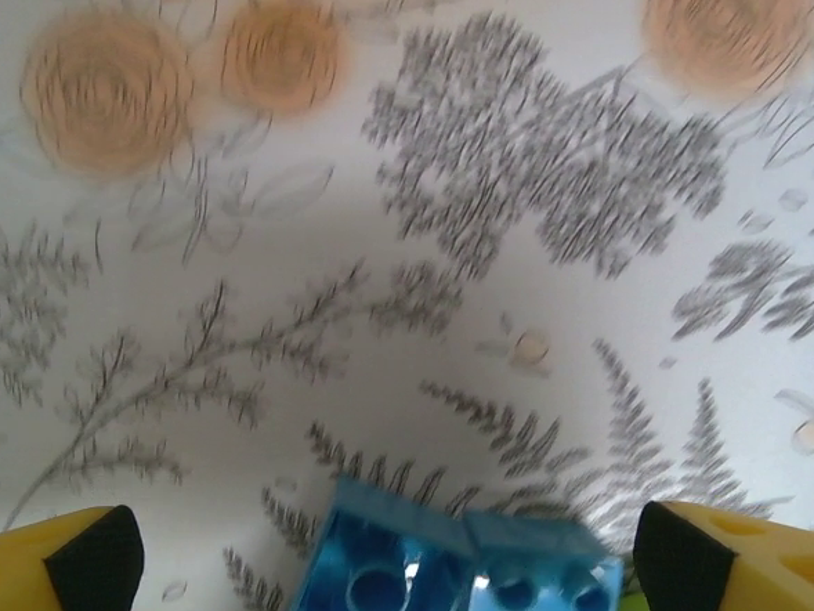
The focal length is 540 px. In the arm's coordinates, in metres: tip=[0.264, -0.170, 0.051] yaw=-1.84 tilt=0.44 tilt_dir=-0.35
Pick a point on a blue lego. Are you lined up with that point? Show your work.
Blue lego: at (389, 577)
Going straight down, the gripper lands at: (381, 485)
Gap right in the image ~ 0.001 m
Gap up in the image ~ -0.017 m
Image right, in the arm's axes = (cos(yaw), sin(yaw)) = (cos(-1.84), sin(-1.84)) = (-0.266, -0.964)
Image up, in the arm's axes = (-sin(yaw), cos(yaw)) = (0.964, -0.266)
Move = gap right * image right + gap up * image up = 0.001 * (-0.266, -0.964) + (-0.017) * (0.964, -0.266) = (-0.017, 0.004) m
Goal = tip + move = (0.264, -0.170) + (-0.017, 0.004) = (0.247, -0.166) m
Length of the move = sqrt((-0.017)**2 + 0.004**2) = 0.017 m
Lined up (within 0.02 m)? 0.017 < 0.02, so yes
